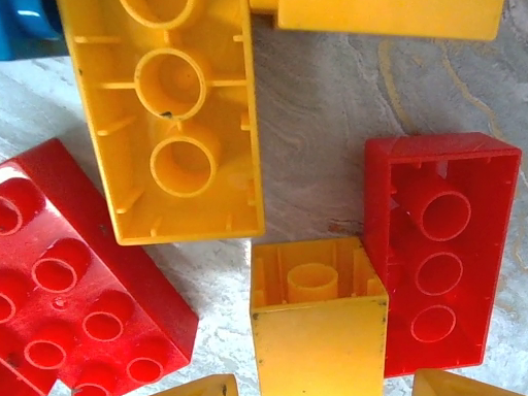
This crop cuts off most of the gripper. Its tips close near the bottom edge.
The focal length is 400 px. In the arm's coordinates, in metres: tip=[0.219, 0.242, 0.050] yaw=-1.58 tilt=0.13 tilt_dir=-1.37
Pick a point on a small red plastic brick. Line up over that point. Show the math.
Small red plastic brick: at (88, 316)
Spot straight below the gripper: (323, 372)
Error right in the image ~ -0.053 m
Error up in the image ~ 0.018 m
Image right, in the arm's axes = (cos(yaw), sin(yaw)) = (cos(-1.58), sin(-1.58)) = (-0.009, -1.000)
Image up, in the arm's axes = (-sin(yaw), cos(yaw)) = (1.000, -0.009)
Move = error right * image right + error up * image up = -0.053 * (-0.009, -1.000) + 0.018 * (1.000, -0.009) = (0.018, 0.053) m
Goal = tip + move = (0.219, 0.242) + (0.018, 0.053) = (0.237, 0.295) m
Length of the move = sqrt(0.018**2 + 0.053**2) = 0.056 m
Already lined up (within 0.02 m)? 0.056 >= 0.02, so no
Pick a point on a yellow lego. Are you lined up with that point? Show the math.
Yellow lego: at (319, 295)
Spot straight below the gripper: (323, 372)
Error right in the image ~ 0.000 m
Error up in the image ~ 0.019 m
Image right, in the arm's axes = (cos(yaw), sin(yaw)) = (cos(-1.58), sin(-1.58)) = (-0.009, -1.000)
Image up, in the arm's axes = (-sin(yaw), cos(yaw)) = (1.000, -0.009)
Move = error right * image right + error up * image up = 0.000 * (-0.009, -1.000) + 0.019 * (1.000, -0.009) = (0.019, 0.000) m
Goal = tip + move = (0.219, 0.242) + (0.019, 0.000) = (0.238, 0.242) m
Length of the move = sqrt(0.019**2 + 0.000**2) = 0.019 m
Lined up (within 0.02 m)? 0.019 < 0.02, so yes
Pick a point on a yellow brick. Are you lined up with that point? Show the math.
Yellow brick: at (422, 13)
Spot straight below the gripper: (323, 372)
Error right in the image ~ 0.017 m
Error up in the image ~ 0.077 m
Image right, in the arm's axes = (cos(yaw), sin(yaw)) = (cos(-1.58), sin(-1.58)) = (-0.009, -1.000)
Image up, in the arm's axes = (-sin(yaw), cos(yaw)) = (1.000, -0.009)
Move = error right * image right + error up * image up = 0.017 * (-0.009, -1.000) + 0.077 * (1.000, -0.009) = (0.077, -0.018) m
Goal = tip + move = (0.219, 0.242) + (0.077, -0.018) = (0.296, 0.224) m
Length of the move = sqrt(0.077**2 + (-0.018)**2) = 0.079 m
Lined up (within 0.02 m)? 0.079 >= 0.02, so no
